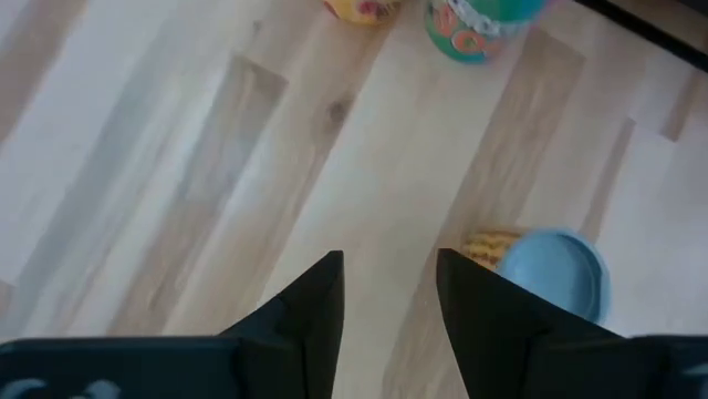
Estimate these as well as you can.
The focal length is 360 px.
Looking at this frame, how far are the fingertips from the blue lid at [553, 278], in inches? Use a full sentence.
The straight-line distance between the gripper tips and the blue lid at [553, 278] is 5.2in.
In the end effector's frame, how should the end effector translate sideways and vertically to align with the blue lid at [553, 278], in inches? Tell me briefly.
Move the gripper 3.8in to the right and 2.0in down.
